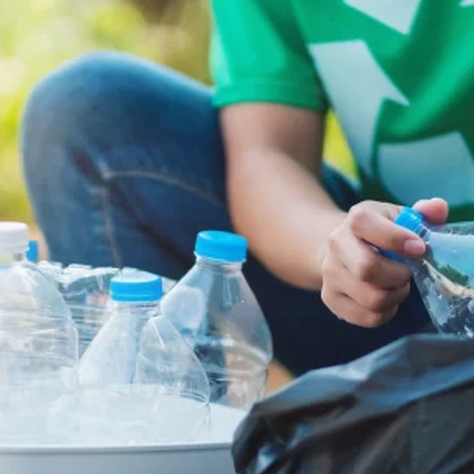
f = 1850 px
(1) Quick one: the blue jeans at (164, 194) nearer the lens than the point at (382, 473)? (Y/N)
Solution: N.
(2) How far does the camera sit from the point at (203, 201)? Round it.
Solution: ~1.5 metres.
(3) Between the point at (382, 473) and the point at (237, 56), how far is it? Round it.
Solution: ~0.5 metres.
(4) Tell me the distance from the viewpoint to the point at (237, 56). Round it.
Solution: ~1.4 metres.
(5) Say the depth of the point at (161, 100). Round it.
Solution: ~1.5 metres.
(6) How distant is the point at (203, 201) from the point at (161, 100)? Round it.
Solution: ~0.1 metres.
